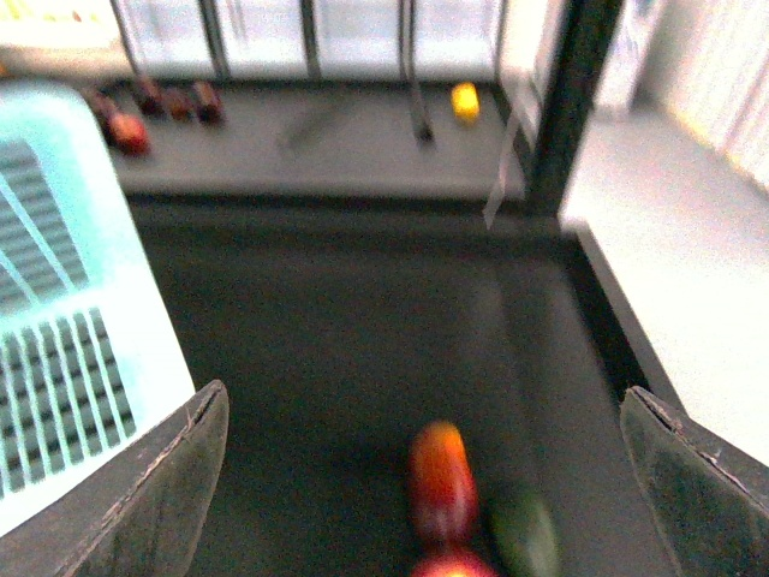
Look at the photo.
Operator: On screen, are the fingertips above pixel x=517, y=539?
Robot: yes
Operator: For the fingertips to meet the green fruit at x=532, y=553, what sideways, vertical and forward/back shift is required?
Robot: right: 91mm, then down: 241mm, then forward: 114mm
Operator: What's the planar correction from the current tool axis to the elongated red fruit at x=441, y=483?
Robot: right: 33mm, then down: 222mm
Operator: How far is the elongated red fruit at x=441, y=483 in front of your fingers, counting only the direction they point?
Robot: 155mm
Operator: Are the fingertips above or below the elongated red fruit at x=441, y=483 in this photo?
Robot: above
